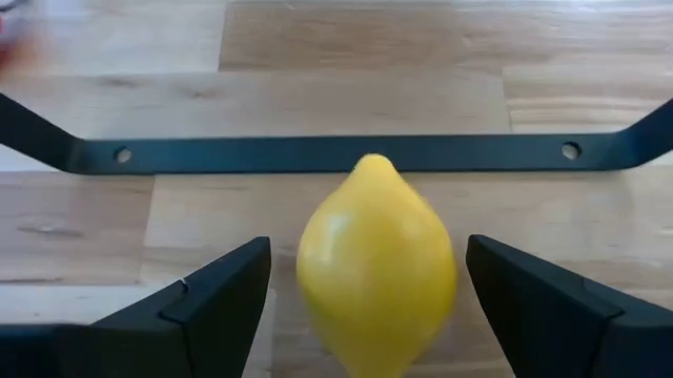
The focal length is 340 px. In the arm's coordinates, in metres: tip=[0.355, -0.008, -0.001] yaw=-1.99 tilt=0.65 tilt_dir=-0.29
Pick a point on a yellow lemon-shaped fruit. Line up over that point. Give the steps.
Yellow lemon-shaped fruit: at (375, 261)
Where the gripper would land: (378, 247)
Gap right in the picture ≈ 0.000 m
Gap up in the picture ≈ -0.008 m
Picture right, in the arm's axes = (cos(yaw), sin(yaw)) = (cos(-1.99), sin(-1.99)) = (-0.407, -0.913)
Picture up, in the arm's axes = (-sin(yaw), cos(yaw)) = (0.913, -0.407)
Move = gap right × picture right + gap up × picture up = 0.000 × (-0.407, -0.913) + (-0.008) × (0.913, -0.407) = (-0.007, 0.003) m
Target = tip + move = (0.355, -0.008) + (-0.007, 0.003) = (0.348, -0.005) m
Distance to move = √((-0.007)² + 0.003²) = 0.008 m
Lined up before the move (within 0.02 m)? 0.008 < 0.02, so yes
